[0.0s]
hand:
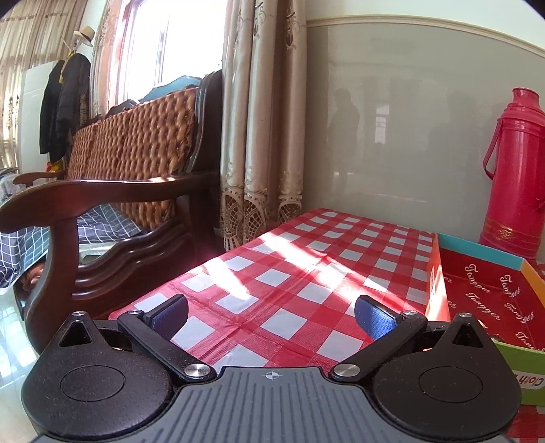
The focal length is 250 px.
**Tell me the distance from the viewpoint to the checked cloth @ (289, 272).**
0.307 m

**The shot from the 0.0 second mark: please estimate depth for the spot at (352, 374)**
0.059 m

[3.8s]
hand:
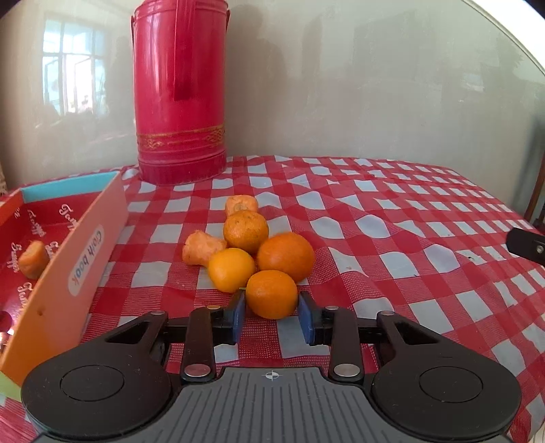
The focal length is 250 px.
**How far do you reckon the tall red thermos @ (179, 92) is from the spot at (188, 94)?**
0.012 m

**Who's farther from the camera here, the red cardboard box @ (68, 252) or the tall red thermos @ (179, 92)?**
the tall red thermos

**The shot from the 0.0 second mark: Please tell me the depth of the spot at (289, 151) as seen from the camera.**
0.598 m

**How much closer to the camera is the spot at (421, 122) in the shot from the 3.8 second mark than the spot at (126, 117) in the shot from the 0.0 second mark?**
0.410 m

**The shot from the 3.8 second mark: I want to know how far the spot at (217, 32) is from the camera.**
0.268 m

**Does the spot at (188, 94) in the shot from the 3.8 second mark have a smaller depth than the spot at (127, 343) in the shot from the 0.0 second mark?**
nope

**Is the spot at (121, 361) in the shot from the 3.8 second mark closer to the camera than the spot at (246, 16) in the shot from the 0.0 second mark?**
yep

